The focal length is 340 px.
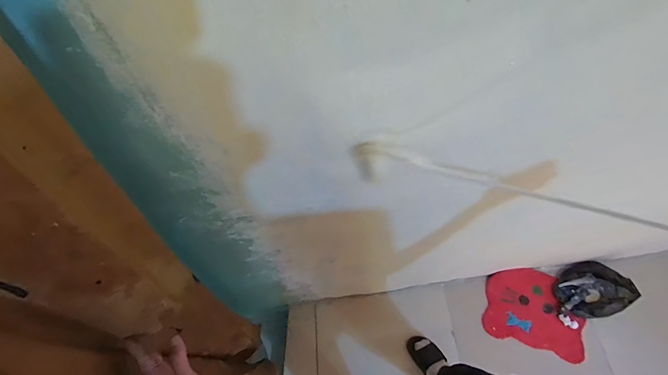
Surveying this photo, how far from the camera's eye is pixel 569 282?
1.539 metres

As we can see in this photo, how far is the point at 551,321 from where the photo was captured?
4.734 feet

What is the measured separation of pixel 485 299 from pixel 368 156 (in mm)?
1292

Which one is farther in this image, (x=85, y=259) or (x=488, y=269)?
(x=488, y=269)

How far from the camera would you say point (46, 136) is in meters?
0.252

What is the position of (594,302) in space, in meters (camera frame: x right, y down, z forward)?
(1.113, 0.492, 1.436)

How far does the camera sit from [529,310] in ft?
4.830

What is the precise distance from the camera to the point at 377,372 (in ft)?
4.533

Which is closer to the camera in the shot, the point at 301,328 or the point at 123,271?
the point at 123,271

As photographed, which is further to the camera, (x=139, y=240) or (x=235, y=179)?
(x=235, y=179)

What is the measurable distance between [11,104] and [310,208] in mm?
488

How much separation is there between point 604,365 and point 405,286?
33.01 inches

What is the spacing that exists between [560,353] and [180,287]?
1.543 meters

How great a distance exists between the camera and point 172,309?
537 millimetres

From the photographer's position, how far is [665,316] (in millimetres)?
1563

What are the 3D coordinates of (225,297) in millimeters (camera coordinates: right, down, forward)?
(-482, 491, 1493)

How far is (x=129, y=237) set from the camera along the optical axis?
37.6cm

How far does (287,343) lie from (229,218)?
1.027 m

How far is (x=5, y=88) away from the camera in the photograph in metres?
0.214

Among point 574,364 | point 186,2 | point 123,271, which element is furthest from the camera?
point 574,364

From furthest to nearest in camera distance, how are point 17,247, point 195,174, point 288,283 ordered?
point 288,283 > point 195,174 > point 17,247

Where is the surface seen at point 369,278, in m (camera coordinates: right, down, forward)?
(0.161, 0.411, 1.510)

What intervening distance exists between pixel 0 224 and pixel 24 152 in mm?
53
